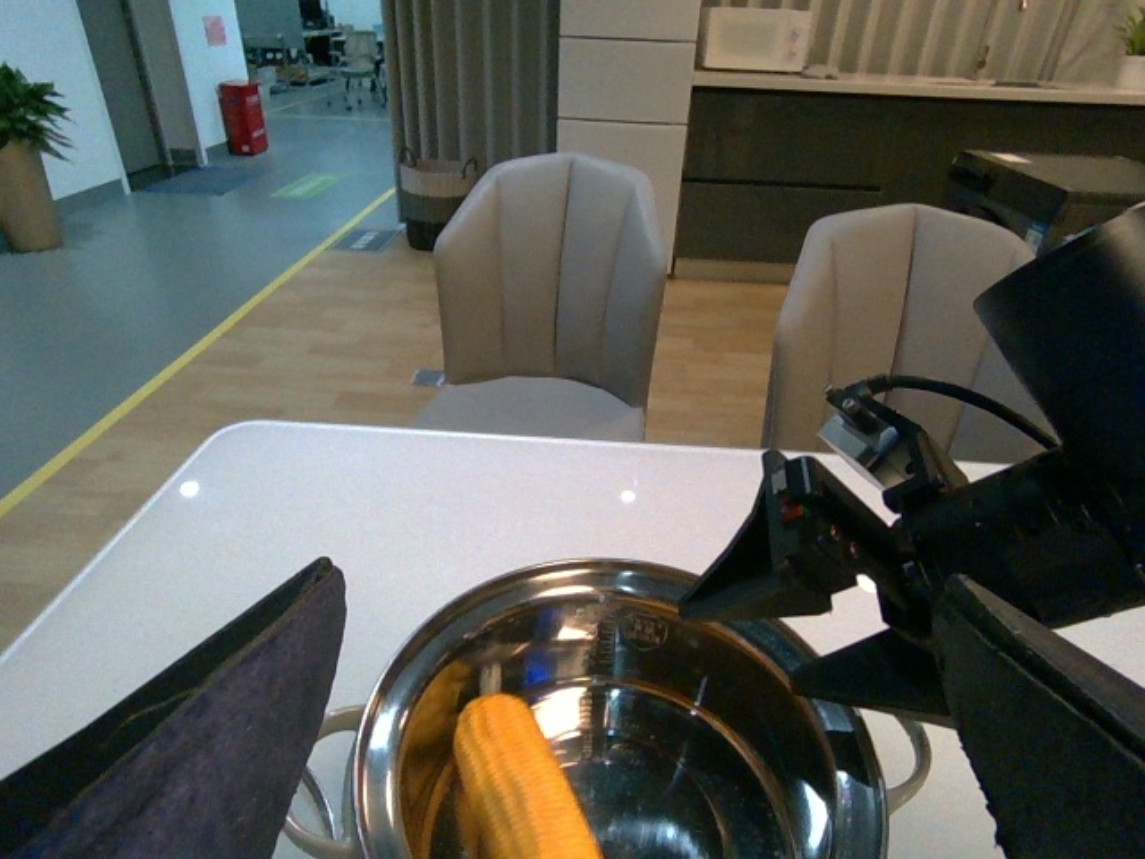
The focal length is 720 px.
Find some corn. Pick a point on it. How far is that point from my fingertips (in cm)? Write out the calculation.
Where the fingertips would meet: at (634, 591), depth ≈ 10.2 cm
Corn: at (523, 800), depth ≈ 32.1 cm
Ahead = object depth − fingertip depth = 32.1 − 10.2 = 21.9 cm
Right of the fingertips ≈ -3.1 cm
Down from the fingertips ≈ 14.2 cm
Straight-line distance = √(ahead² + right² + down²) = √(21.9² + (-3.1)² + 14.2²) = 26.3 cm
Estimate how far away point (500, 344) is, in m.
1.580
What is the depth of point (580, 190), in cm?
146.4
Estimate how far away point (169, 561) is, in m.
0.643
